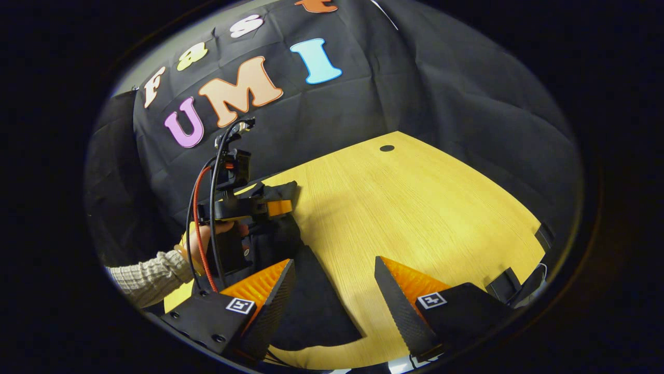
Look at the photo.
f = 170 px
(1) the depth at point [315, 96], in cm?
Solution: Around 57.5 cm
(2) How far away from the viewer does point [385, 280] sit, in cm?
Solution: Around 11.8 cm
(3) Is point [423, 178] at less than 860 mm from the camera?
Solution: Yes
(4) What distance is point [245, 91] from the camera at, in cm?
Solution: Around 51.9 cm
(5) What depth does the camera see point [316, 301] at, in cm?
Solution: Around 20.8 cm
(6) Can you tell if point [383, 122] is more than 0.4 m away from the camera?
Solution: Yes
